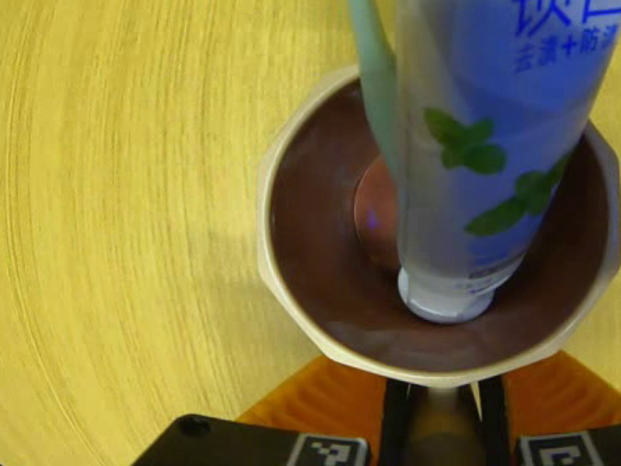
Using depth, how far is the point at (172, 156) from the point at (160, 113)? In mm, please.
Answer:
~27 mm
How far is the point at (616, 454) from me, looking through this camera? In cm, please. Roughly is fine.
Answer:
~6 cm
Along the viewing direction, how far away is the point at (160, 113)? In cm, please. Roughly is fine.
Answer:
~22 cm
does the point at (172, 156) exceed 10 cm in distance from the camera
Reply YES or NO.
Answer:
YES
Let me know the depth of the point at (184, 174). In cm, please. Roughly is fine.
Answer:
~22 cm
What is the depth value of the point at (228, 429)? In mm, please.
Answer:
~84 mm
